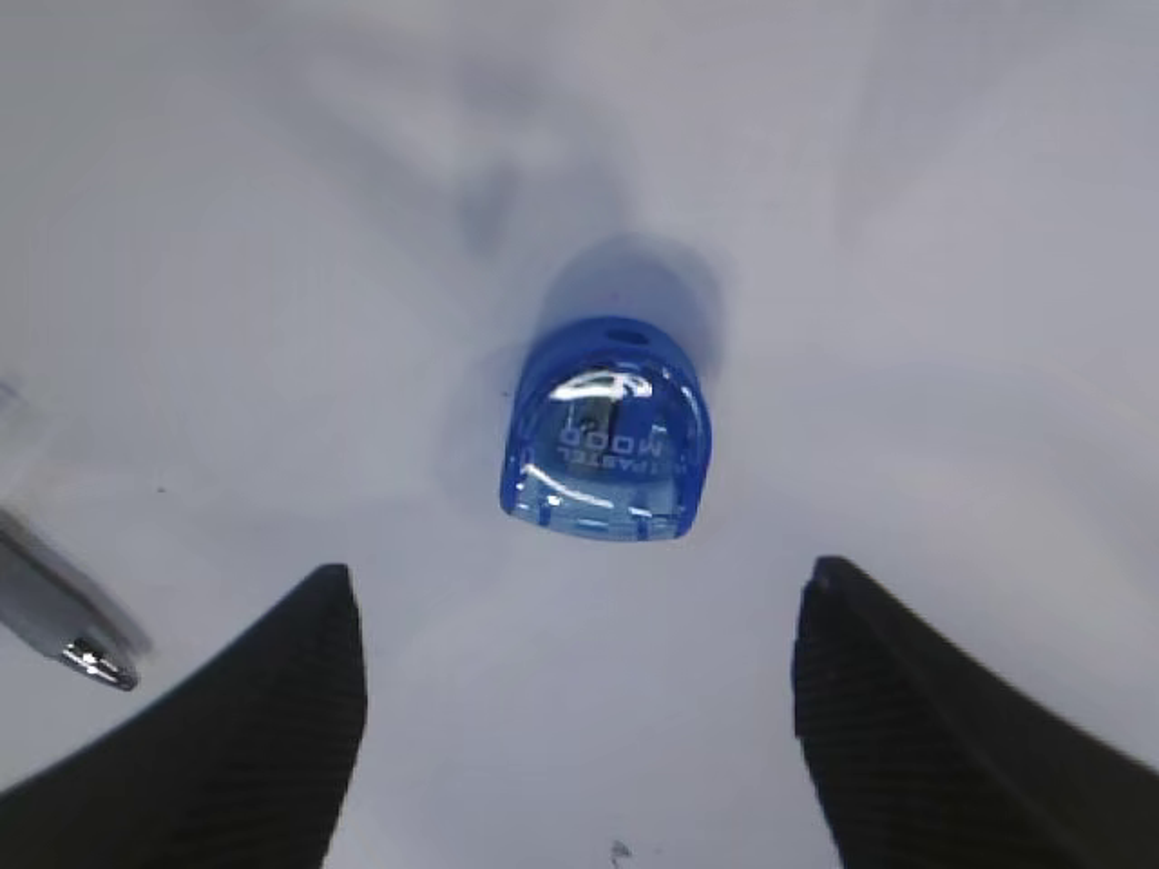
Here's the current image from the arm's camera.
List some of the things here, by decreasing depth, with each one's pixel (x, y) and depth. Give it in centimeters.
silver metal pen: [51, 618], 17.9 cm
blue plastic container: [609, 437], 15.4 cm

